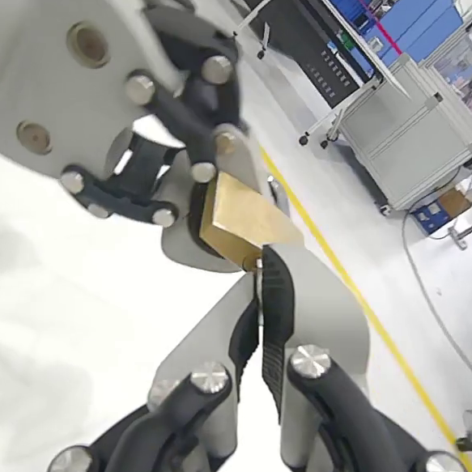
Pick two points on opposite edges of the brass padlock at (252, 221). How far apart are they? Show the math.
Physical size ≈ 3.0 cm
Opposite edges: (223, 258), (269, 201)
Apparent size = √((269 - 223)² + (258 - 201)²) = 73 px
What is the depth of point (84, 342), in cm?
30.2
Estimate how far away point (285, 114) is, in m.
2.999
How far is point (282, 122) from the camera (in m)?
2.884
